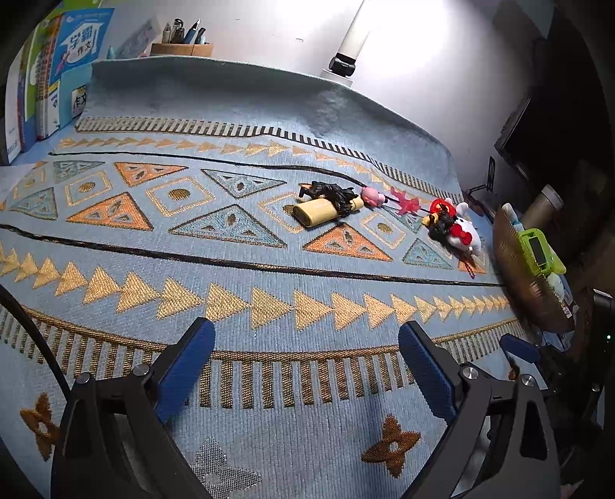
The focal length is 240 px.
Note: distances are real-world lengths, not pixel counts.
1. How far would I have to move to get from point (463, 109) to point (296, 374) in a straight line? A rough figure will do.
around 22 inches
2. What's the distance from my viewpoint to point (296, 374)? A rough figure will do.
around 4 inches
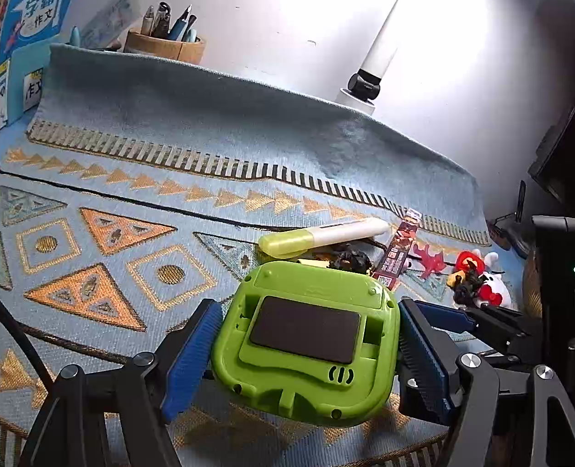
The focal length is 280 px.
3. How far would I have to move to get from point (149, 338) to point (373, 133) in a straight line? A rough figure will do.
around 11 inches
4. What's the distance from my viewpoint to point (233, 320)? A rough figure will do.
around 4 inches
